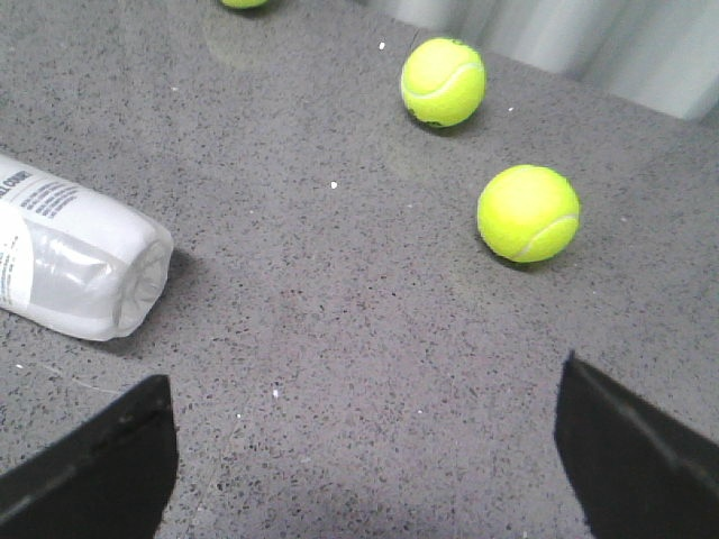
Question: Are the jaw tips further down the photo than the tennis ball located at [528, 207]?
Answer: Yes.

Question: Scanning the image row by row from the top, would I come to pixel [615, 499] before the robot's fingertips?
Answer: No.

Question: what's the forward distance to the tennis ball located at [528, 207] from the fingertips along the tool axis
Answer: 250 millimeters.

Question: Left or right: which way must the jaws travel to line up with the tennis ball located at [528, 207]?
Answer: Right.

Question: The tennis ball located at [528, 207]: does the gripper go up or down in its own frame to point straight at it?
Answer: Down.

